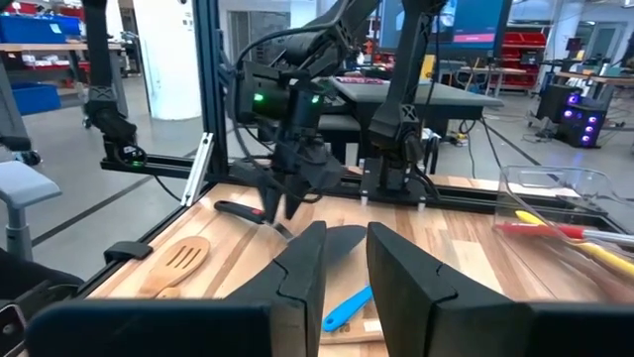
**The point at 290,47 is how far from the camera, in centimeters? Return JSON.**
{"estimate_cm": 42.5}

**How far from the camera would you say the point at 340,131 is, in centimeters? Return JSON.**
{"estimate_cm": 92.2}

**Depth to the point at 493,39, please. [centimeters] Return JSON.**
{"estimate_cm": 74.4}

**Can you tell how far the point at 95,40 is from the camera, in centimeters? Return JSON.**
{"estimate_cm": 60.3}

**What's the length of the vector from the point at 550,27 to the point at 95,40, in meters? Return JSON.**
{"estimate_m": 5.939}

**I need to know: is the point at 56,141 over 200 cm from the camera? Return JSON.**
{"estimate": true}

